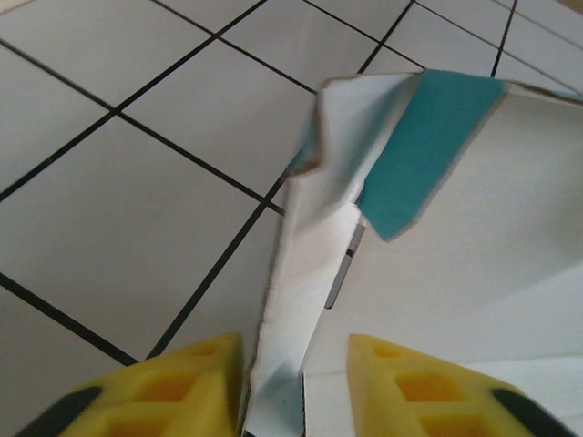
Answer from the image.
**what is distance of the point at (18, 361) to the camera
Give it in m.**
~0.135 m

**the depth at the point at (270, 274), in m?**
~0.177 m

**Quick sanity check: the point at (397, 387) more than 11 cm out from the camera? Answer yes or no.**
no

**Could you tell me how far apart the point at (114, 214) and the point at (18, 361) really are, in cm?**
~7.0 cm

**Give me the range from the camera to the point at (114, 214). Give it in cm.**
~17.3 cm

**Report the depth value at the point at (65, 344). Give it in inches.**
~5.6 in

